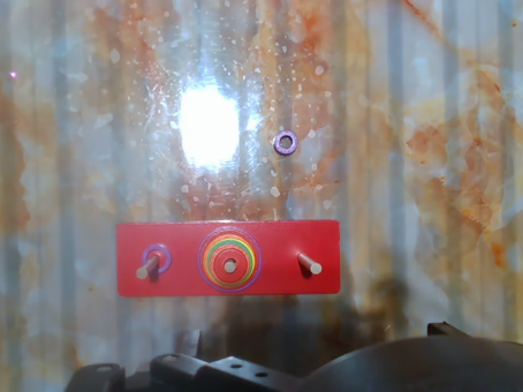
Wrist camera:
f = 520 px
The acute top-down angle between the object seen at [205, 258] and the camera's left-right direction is 1 deg.
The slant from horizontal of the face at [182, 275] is 3 deg.
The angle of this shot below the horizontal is 86 deg.
